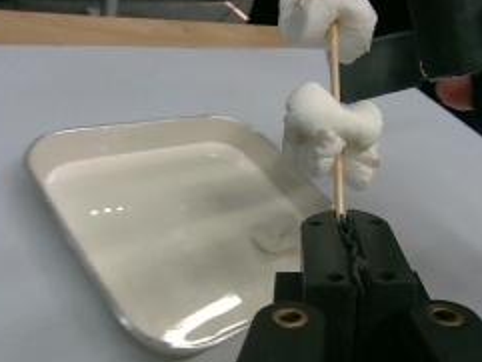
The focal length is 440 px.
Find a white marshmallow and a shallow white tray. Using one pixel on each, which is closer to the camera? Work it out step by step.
White marshmallow: at (307, 31), depth ≈ 10.9 cm
Shallow white tray: at (167, 189), depth ≈ 26.0 cm
Comparison: 10.9 < 26.0
Closer: white marshmallow
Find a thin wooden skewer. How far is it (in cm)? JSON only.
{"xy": [333, 29], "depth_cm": 11.1}
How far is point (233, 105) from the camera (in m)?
0.36
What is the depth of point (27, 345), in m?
0.17
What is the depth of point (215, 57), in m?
0.41
